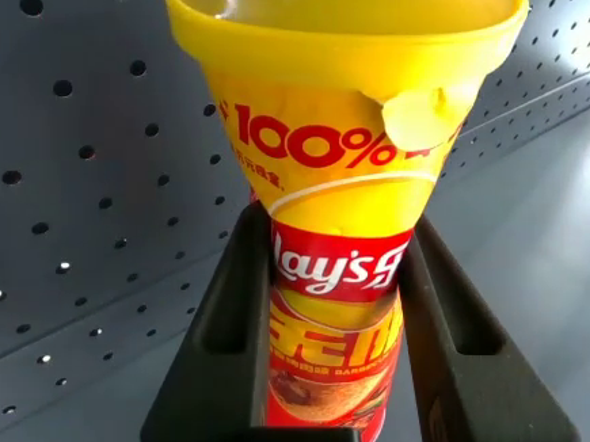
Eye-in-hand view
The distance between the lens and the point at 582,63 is 38.5 cm.
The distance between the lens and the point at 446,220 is 32.5 cm.
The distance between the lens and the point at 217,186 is 23.6 cm.
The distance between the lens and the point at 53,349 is 22.3 cm.
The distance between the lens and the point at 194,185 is 22.8 cm.
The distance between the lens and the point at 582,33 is 35.5 cm.
